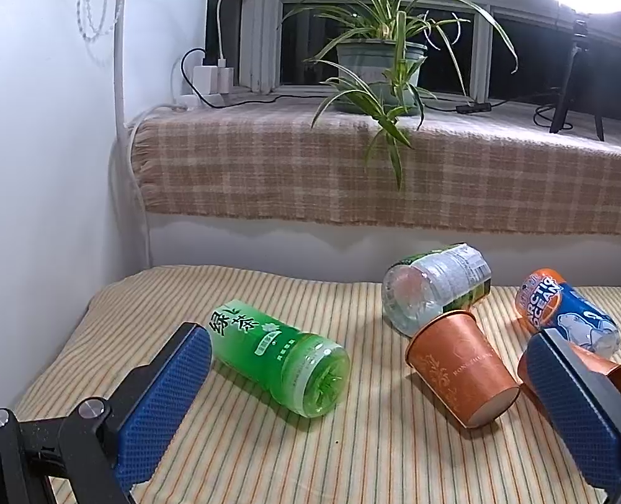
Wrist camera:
pixel of the striped cloth: (301, 498)
can see the plant: Yes.
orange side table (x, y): No orange side table visible.
